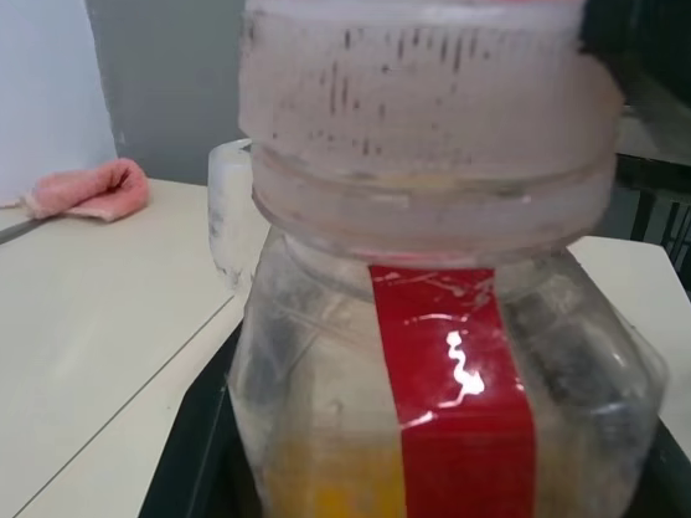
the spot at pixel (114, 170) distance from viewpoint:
23.6 inches
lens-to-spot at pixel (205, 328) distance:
14.7 inches
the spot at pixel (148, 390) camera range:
12.4 inches
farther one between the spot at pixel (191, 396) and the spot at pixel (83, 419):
the spot at pixel (83, 419)
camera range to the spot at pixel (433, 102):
2.2 inches
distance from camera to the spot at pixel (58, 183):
22.4 inches
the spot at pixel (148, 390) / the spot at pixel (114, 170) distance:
14.9 inches
